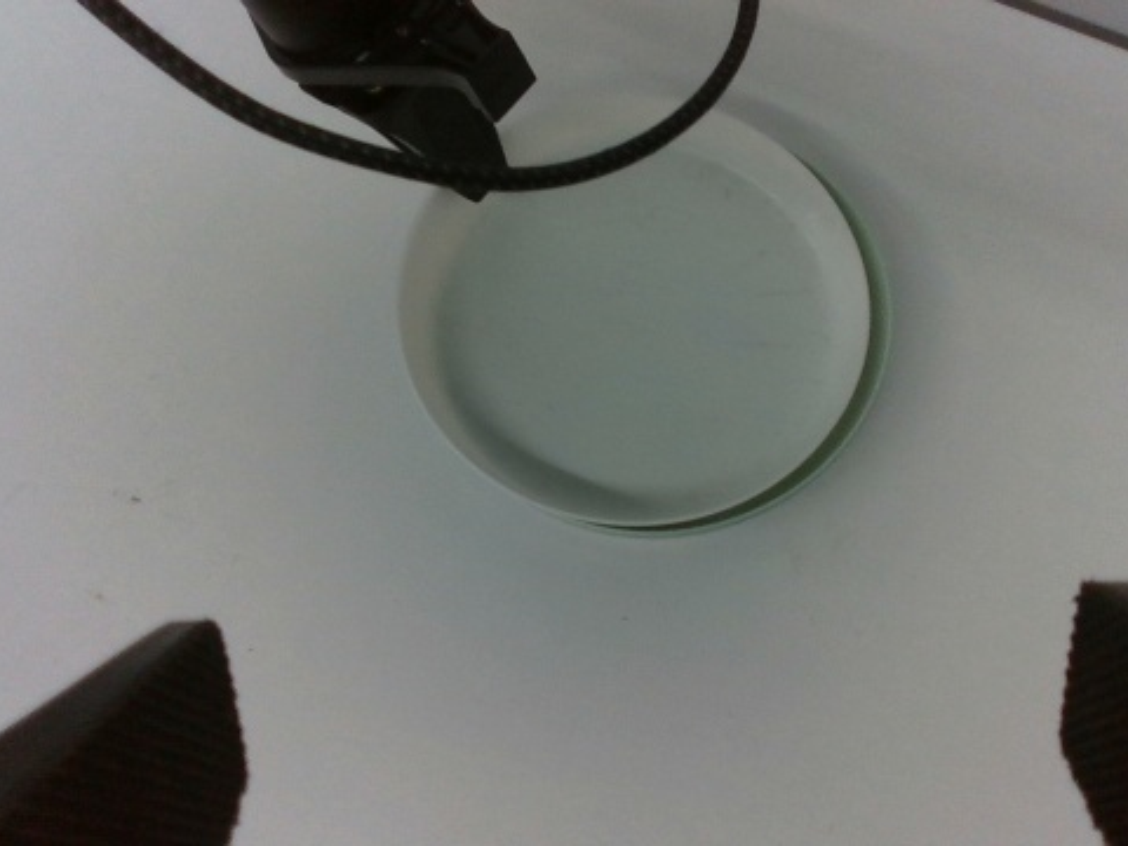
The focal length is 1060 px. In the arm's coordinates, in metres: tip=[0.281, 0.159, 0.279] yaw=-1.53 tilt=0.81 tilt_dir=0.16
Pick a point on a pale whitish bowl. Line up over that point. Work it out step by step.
Pale whitish bowl: at (654, 318)
Going straight down, the gripper lands: below the image
Gap right in the image ≈ -0.022 m
Gap up in the image ≈ 0.212 m
Image right, in the arm's axes = (cos(yaw), sin(yaw)) = (cos(-1.53), sin(-1.53)) = (0.041, -0.999)
Image up, in the arm's axes = (-sin(yaw), cos(yaw)) = (0.999, 0.041)
Move = gap right × image right + gap up × image up = -0.022 × (0.041, -0.999) + 0.212 × (0.999, 0.041) = (0.211, 0.031) m
Goal = tip + move = (0.281, 0.159) + (0.211, 0.031) = (0.492, 0.190) m
Distance to move = √(0.211² + 0.031²) = 0.213 m
Lined up to begin with (within 0.02 m)? 0.213 ≥ 0.02, so no
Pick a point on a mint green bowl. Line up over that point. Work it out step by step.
Mint green bowl: at (868, 386)
Going straight down, the gripper lands: below the image
Gap right in the image ≈ 0.061 m
Gap up in the image ≈ 0.176 m
Image right, in the arm's axes = (cos(yaw), sin(yaw)) = (cos(-1.53), sin(-1.53)) = (0.041, -0.999)
Image up, in the arm's axes = (-sin(yaw), cos(yaw)) = (0.999, 0.041)
Move = gap right × image right + gap up × image up = 0.061 × (0.041, -0.999) + 0.176 × (0.999, 0.041) = (0.178, -0.054) m
Goal = tip + move = (0.281, 0.159) + (0.178, -0.054) = (0.459, 0.105) m
Distance to move = √(0.178² + (-0.054)²) = 0.186 m
Lined up to begin with (within 0.02 m)? 0.186 ≥ 0.02, so no
